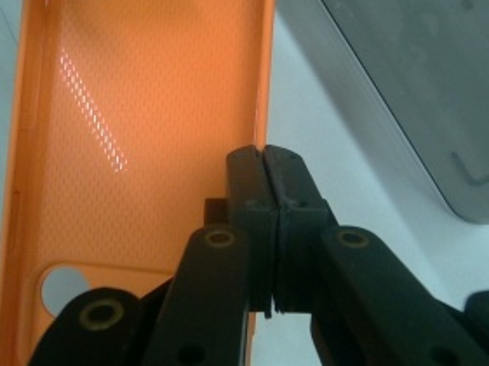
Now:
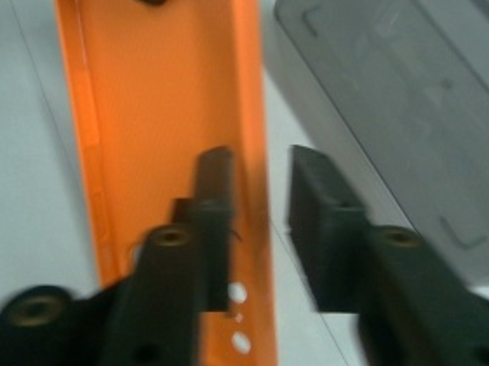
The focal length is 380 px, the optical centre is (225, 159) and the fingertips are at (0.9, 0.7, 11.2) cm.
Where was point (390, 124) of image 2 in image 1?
[402, 54]
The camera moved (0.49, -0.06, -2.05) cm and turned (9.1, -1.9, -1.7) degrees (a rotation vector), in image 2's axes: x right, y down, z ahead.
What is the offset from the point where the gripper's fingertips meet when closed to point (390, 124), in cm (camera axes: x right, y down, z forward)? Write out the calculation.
In image 1: (402, 54)
Lens distortion: small
Corrected for the turn = (402, 54) rotated by (-9.1, 1.9, 1.7) degrees = (414, 121)
Parallax in x = 414 - 390 = 24 px
Pixels from centre = 414 - 225 = 189 px
Depth = (focal length * move right - pixels from centre * move ahead) / parallax = (380 * 0.49 - 189 * (-2.05)) / 24 = (186.2 - (-387.45)) / 24 = 573.65 / 24 = 23.9 cm
Right of the camera = (x - centre x) * depth / focal length = (390 - 225) * 23.9 / 380 = 10.4 cm
Down from the camera = (y - centre y) * depth / focal length = (124 - 159) * 23.9 / 380 = -2.2 cm
From the fingertips = (right, down, depth) - fingertips = (10.4, -2.2, 23.9) - (0.9, 0.7, 11.2) = (9.5, -2.9, 12.7) cm
Between the fingers? no
